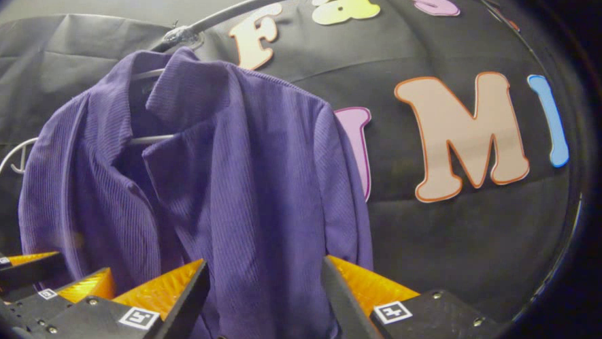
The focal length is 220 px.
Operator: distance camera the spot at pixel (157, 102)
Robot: 14.7 centimetres.
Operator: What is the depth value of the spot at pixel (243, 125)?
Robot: 19.0 centimetres.
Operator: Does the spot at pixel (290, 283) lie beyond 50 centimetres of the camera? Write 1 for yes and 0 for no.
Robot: 0
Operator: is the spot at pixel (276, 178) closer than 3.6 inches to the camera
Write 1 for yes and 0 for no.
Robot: 0
